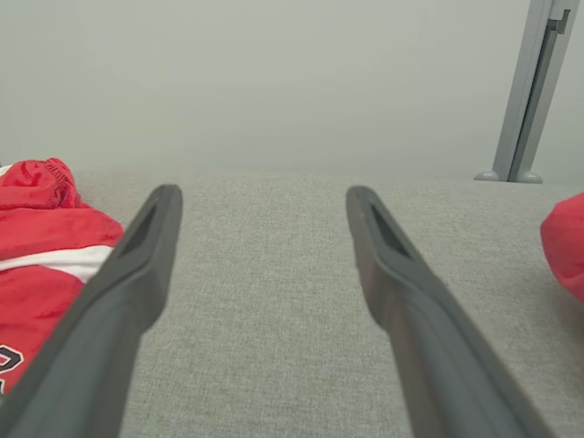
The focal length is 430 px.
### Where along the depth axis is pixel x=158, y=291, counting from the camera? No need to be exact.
8 centimeters or so.

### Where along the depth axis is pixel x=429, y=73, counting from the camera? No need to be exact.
66 centimeters or so.

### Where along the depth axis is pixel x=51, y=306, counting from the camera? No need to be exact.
26 centimeters or so.

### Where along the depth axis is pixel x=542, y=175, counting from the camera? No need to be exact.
74 centimeters or so.

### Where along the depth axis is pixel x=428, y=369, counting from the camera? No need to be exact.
7 centimeters or so.

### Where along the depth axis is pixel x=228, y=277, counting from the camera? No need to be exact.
31 centimeters or so.

